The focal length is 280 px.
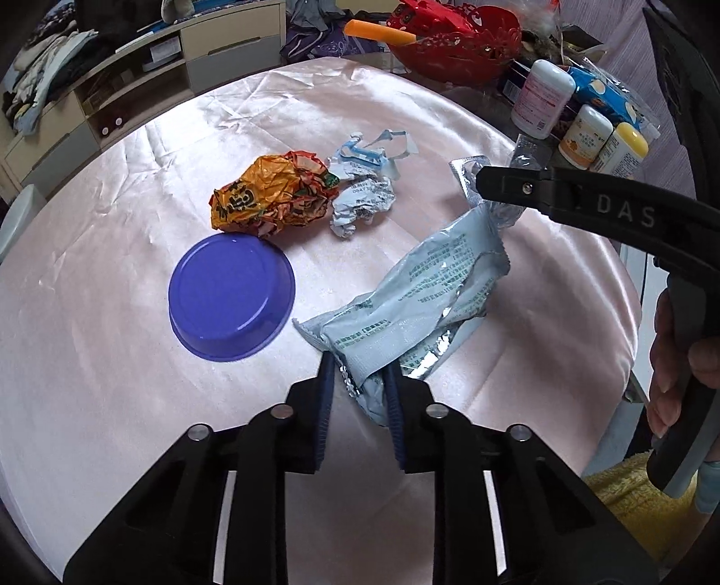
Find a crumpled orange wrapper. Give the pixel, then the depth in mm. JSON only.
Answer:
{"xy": [274, 195], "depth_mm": 127}

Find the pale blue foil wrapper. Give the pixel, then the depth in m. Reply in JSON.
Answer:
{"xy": [423, 296], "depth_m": 0.121}

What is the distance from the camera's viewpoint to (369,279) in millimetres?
153

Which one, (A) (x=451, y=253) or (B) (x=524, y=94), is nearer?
(A) (x=451, y=253)

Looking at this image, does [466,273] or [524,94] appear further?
[524,94]

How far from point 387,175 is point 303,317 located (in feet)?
0.33

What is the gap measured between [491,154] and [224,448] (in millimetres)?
273

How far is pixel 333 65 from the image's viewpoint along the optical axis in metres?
0.28

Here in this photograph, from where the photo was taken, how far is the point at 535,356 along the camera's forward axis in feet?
0.46

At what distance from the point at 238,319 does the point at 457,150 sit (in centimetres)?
21.9

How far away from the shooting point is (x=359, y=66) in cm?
27.2

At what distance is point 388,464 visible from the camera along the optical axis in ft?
0.37

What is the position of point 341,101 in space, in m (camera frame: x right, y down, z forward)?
(-0.020, -0.197, 0.241)

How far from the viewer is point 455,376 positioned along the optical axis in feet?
0.43

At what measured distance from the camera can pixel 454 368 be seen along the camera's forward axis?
0.441 ft

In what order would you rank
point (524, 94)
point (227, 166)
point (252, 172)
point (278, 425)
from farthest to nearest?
point (524, 94) > point (227, 166) > point (252, 172) > point (278, 425)

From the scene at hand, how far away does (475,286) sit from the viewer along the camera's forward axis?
131 millimetres

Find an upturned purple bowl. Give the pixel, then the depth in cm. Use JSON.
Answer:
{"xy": [231, 299], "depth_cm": 12.6}

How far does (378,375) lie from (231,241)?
10.5 centimetres

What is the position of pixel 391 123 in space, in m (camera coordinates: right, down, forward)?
(0.029, -0.157, 0.227)

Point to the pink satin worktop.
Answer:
(112, 360)
